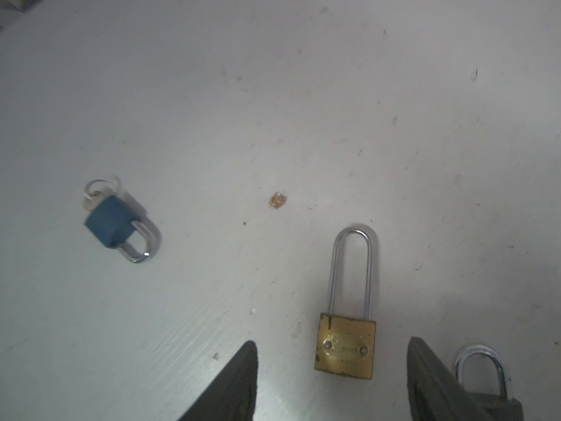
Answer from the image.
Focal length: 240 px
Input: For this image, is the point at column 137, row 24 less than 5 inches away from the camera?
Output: No
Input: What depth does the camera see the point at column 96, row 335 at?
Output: 6.5 inches
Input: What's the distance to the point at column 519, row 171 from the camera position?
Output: 4.7 inches
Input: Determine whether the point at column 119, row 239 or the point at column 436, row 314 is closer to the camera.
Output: The point at column 436, row 314
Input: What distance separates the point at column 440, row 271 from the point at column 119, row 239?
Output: 8.0 inches
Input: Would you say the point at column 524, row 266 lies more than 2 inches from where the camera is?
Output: Yes
